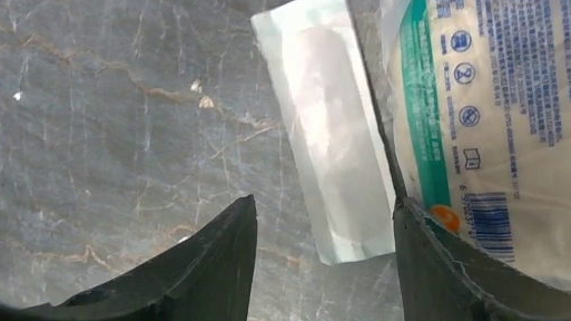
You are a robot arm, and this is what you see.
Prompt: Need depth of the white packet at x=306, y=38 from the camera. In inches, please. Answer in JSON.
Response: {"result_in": 6.3}

